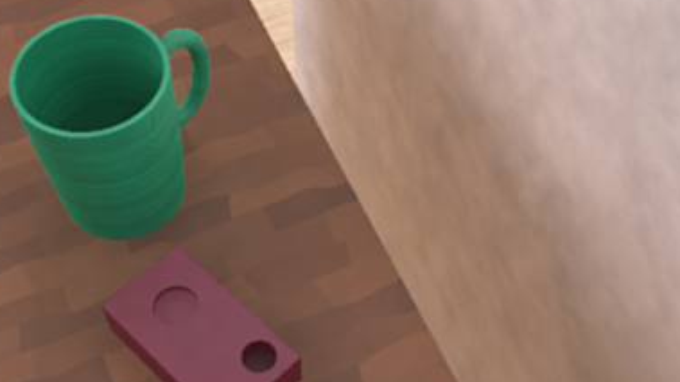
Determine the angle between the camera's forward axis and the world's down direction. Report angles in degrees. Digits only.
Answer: 34
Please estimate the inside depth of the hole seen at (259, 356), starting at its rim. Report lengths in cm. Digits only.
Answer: 1.3
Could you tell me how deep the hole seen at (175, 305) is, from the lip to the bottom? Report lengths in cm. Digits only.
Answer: 0.4
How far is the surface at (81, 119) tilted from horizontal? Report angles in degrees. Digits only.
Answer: 87
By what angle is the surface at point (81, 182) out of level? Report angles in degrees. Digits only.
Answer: 88
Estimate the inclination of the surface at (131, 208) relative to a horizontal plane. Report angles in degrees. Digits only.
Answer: 87
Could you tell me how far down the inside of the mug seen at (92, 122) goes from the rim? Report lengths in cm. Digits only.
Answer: 9.6
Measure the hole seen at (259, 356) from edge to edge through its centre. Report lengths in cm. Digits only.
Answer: 1.8
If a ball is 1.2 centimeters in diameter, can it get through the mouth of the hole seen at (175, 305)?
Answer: Yes
